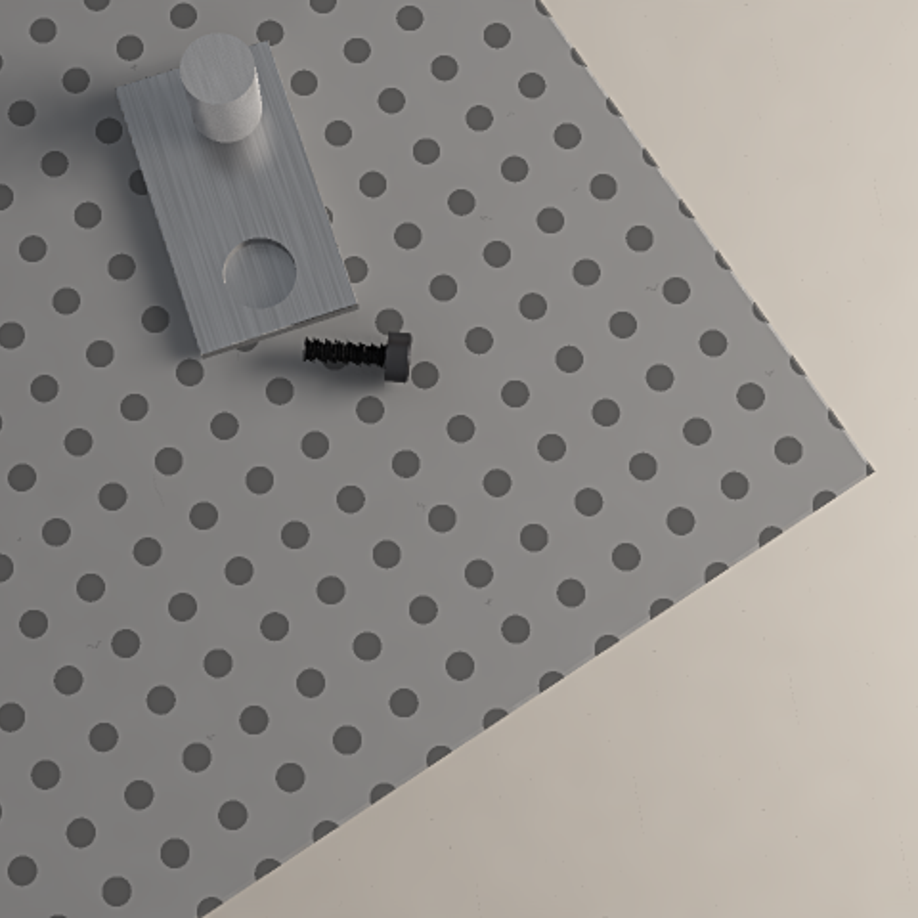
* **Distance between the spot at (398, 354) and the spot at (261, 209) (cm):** 9.7 cm
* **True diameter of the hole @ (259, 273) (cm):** 3.4 cm
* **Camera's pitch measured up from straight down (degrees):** 11°
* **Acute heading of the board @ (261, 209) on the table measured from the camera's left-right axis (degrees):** 71°
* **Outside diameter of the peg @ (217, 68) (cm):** 3.3 cm
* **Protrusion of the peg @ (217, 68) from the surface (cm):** 4.8 cm
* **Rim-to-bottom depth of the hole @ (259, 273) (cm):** 0.8 cm
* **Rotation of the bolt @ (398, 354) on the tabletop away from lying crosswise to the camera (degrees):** 5°
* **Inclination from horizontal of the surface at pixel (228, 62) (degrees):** 0°
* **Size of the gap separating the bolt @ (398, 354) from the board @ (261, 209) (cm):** 0.8 cm
